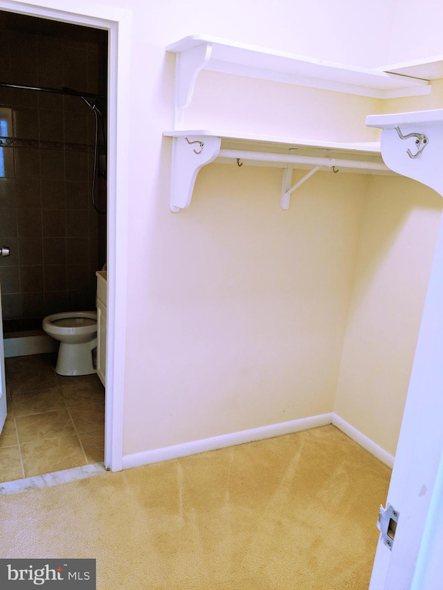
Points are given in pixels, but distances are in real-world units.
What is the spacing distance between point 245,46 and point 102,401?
6.89 ft

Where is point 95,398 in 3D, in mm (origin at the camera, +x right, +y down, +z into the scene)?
(-773, 631, 2988)

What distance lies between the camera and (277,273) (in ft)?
8.12

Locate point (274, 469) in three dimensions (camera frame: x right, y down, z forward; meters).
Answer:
(0.26, 0.87, 2.42)

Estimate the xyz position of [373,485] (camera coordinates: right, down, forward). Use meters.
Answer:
(0.74, 0.92, 2.36)

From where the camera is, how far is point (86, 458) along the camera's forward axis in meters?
2.37

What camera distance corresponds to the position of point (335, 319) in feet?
8.99

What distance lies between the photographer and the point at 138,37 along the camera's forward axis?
189cm

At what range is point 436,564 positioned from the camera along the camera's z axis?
2.01 ft

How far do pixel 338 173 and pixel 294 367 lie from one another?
1.06 metres

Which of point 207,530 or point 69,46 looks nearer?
point 207,530

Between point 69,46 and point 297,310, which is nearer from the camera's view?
point 297,310

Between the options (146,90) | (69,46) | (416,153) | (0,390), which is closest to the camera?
(416,153)

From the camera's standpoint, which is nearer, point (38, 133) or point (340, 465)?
point (340, 465)

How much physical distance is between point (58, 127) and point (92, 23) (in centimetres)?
193

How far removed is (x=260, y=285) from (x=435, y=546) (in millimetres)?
1873

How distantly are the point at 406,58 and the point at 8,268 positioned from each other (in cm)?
300

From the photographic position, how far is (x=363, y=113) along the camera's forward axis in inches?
96.2

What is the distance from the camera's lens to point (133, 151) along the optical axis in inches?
78.4

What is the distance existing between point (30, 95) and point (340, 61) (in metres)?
2.29

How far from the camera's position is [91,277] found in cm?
400

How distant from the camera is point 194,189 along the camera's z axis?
7.11 feet

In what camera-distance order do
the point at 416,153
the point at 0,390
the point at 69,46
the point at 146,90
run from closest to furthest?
the point at 416,153 < the point at 146,90 < the point at 0,390 < the point at 69,46
